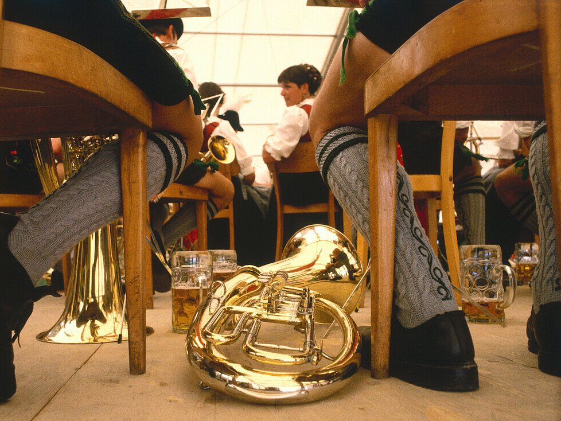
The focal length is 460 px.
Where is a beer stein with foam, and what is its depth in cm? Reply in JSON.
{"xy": [188, 285], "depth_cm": 112.0}
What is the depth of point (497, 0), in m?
0.510
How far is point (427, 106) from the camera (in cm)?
73.1
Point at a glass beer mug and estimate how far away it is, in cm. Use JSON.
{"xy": [485, 282], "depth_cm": 119.0}
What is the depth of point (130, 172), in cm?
75.7
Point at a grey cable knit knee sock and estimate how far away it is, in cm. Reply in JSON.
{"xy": [409, 232], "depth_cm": 76.7}
